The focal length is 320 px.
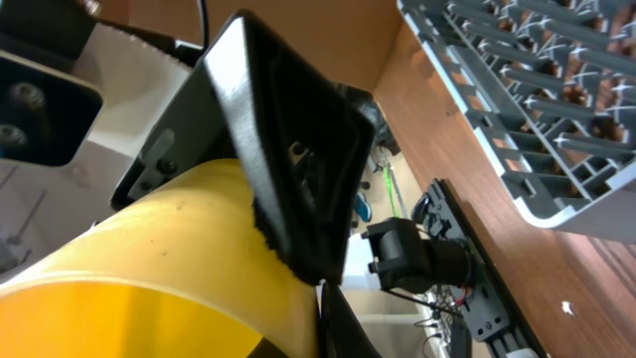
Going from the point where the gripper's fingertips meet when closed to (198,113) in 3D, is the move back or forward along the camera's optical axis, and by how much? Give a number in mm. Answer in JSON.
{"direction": "forward", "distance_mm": 24}

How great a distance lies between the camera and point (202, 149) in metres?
0.127

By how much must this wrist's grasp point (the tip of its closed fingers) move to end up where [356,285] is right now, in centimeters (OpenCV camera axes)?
(5.1, 9.7, 30.0)

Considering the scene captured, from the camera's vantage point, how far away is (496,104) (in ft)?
1.278

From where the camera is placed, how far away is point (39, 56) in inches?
4.08

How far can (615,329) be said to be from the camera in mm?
296

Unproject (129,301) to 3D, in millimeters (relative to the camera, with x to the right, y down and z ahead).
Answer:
(-60, 40, 103)

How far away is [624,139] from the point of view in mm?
292

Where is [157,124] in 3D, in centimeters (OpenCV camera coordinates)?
(-5.9, -2.0, 12.1)

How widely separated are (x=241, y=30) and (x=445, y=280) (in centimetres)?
41.3

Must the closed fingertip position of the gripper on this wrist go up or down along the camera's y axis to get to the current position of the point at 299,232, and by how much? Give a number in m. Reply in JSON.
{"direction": "up", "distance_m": 0.022}

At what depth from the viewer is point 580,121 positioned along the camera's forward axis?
0.324 metres

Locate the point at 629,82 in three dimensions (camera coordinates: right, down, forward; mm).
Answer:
(295, -90, 300)

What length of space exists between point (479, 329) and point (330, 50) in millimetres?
592

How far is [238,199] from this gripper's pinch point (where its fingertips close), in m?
0.036

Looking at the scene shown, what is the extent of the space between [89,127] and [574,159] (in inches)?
16.94

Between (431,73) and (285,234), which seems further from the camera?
(431,73)

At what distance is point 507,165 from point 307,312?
1.031 feet

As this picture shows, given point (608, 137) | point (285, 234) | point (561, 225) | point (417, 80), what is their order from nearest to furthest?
1. point (285, 234)
2. point (561, 225)
3. point (608, 137)
4. point (417, 80)

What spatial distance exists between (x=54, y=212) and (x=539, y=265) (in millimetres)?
3374

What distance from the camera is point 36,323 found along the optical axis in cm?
8.0

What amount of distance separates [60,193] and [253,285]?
11.008 ft

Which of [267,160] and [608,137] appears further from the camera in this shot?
[608,137]

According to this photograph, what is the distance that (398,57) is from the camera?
2.406 feet

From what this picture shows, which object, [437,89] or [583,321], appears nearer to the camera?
[583,321]

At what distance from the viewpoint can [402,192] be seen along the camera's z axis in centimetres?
187.5

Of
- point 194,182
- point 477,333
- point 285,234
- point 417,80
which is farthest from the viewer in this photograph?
point 417,80
